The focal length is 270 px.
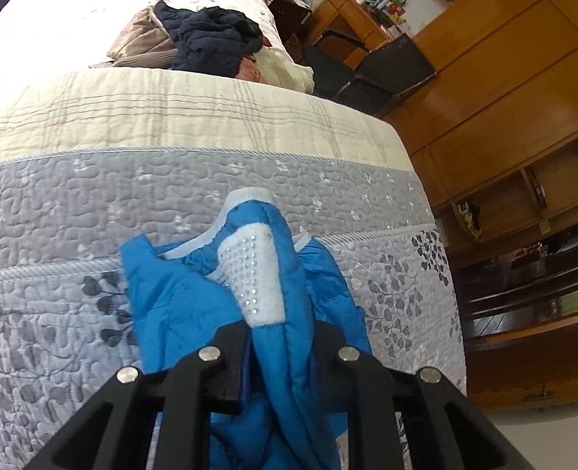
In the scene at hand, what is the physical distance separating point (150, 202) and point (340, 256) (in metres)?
0.312

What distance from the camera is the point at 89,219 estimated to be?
0.839ft

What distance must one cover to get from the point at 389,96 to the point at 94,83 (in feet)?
5.282

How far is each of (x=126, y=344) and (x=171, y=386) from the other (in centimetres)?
24.2

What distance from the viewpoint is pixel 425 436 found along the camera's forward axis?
5.0 centimetres

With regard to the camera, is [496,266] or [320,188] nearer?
[320,188]

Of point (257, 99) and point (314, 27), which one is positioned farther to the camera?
point (314, 27)

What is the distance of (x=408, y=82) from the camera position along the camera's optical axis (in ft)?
4.505

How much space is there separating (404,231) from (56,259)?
2.150 ft

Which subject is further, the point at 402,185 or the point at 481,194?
the point at 481,194

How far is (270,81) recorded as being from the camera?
0.803 meters

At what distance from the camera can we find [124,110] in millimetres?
323

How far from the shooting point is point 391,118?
1620 mm

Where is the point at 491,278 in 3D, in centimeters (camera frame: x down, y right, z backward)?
(58.7, 281.1, -292.9)

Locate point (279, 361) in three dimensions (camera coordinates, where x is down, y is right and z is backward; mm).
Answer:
(44, -3, -88)

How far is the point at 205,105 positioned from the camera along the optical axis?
0.412 m

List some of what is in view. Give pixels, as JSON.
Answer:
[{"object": "quilted bed", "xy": [36, 257]}]

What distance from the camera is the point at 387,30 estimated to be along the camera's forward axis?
1.515 m
